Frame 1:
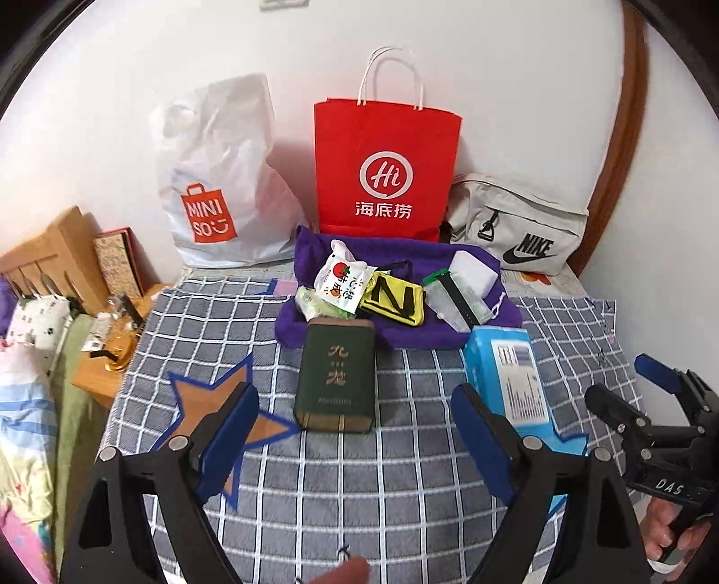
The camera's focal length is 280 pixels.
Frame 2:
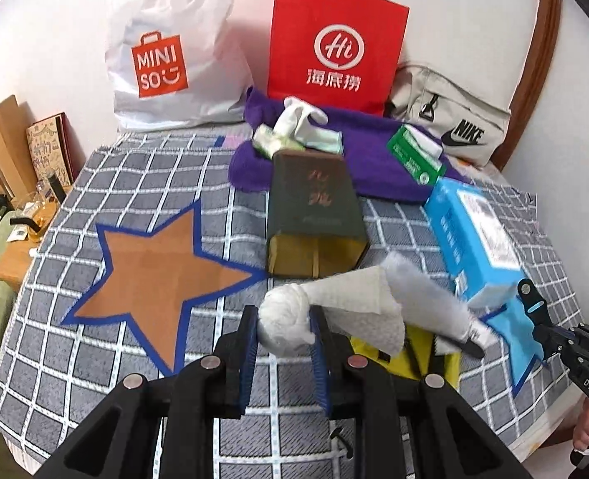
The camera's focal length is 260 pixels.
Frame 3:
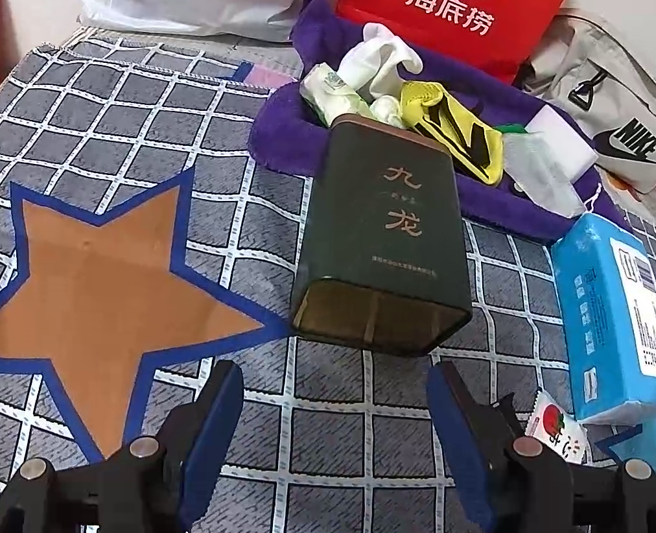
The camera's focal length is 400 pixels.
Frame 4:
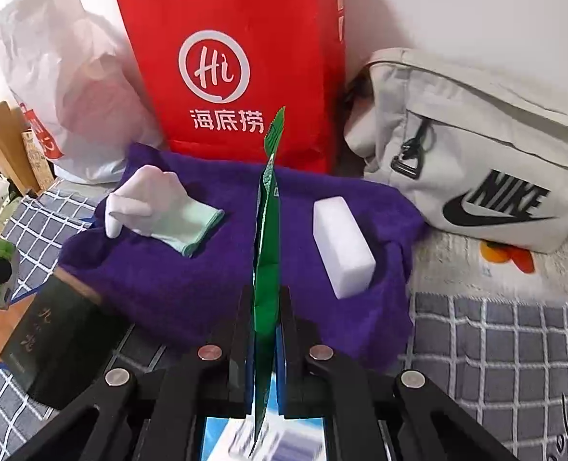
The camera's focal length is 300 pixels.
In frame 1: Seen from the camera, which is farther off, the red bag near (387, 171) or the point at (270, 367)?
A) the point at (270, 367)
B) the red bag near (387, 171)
B
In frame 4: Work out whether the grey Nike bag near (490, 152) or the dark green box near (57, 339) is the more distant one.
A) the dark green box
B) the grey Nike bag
B
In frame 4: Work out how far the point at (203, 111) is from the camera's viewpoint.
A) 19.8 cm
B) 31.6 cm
B
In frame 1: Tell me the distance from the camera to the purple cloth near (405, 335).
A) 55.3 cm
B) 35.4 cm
B
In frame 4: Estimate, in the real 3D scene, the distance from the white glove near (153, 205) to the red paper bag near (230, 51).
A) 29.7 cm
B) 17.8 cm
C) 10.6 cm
B
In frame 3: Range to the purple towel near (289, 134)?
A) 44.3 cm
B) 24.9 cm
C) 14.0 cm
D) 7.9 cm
B
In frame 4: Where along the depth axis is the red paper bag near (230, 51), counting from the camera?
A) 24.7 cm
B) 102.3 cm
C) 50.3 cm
A
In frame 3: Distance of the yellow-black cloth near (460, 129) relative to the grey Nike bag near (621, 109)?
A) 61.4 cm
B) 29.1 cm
B
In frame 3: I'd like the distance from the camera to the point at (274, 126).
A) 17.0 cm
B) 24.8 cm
B
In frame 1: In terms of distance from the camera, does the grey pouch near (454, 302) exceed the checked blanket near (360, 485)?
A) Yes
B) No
A
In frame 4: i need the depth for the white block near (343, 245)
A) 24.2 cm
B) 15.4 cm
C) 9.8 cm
A
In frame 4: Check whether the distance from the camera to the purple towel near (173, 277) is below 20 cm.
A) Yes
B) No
B
